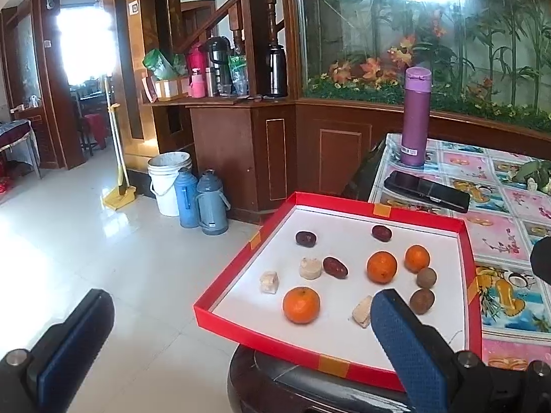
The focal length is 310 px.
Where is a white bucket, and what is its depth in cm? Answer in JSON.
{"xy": [163, 169], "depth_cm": 189.9}
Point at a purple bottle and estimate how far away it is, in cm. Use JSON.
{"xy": [417, 78], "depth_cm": 54.4}
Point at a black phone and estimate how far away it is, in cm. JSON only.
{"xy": [401, 183], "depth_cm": 52.3}
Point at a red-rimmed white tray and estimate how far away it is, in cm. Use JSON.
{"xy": [233, 307], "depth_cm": 30.0}
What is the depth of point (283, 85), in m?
1.657
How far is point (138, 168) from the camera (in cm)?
233.9
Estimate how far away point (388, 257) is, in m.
0.297
